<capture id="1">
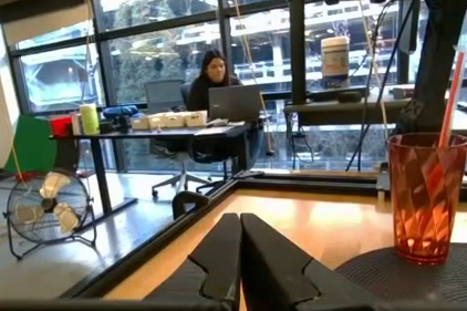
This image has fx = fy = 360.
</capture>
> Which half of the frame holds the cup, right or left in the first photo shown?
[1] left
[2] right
2
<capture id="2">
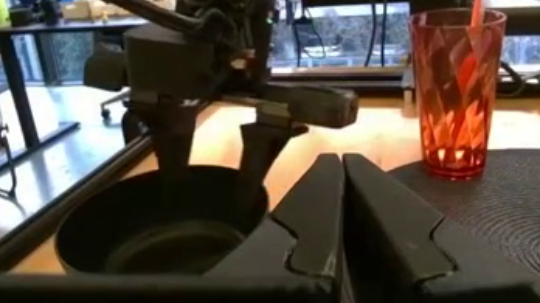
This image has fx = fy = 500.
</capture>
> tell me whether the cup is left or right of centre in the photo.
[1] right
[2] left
1
